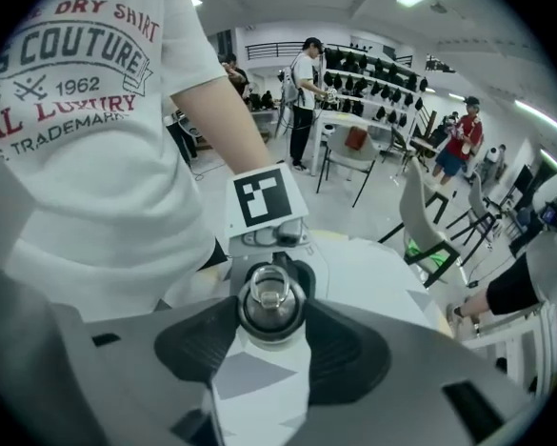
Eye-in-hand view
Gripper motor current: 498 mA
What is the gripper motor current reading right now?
498 mA

How far apart, point to point, are the silver steel lid at (269,305) and the surface at (308,293), in inches? Roughly is fine.
4

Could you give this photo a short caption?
Gripper holding a ringed metal object

please estimate depth for the surface at (340,131)
Measure in inches. Roughly is fine.
42

I'd like the distance from the camera to the silver steel lid at (269,305). Measure in inches. Roughly is fine.
4

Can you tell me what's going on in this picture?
A gripper holds a round, shiny metal object with a ring on top, while someone in a white printed T-shirt stands close by and other people and chairs fill the room behind.

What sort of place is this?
A bright indoor workspace or lab

